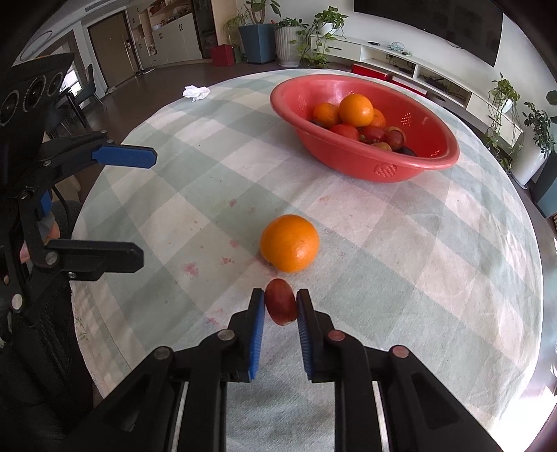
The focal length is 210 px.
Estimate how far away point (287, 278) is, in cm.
14.4
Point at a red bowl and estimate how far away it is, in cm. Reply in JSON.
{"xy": [366, 163], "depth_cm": 14.6}
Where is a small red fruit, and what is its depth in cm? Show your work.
Pixel: (281, 306)
Edges: (273, 279), (287, 324)
Apparent size = √((287 - 273)² + (324 - 279)²) = 47 px
Physical size ≈ 2.7 cm
Depth = focal length × physical size / apparent size = 210 × 2.7 / 47 = 12.1 cm
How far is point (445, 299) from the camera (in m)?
0.12
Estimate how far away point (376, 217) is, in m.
0.16
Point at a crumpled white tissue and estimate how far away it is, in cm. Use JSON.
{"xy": [196, 92], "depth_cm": 28.7}
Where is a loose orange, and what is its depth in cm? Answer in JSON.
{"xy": [290, 242], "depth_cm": 12.4}
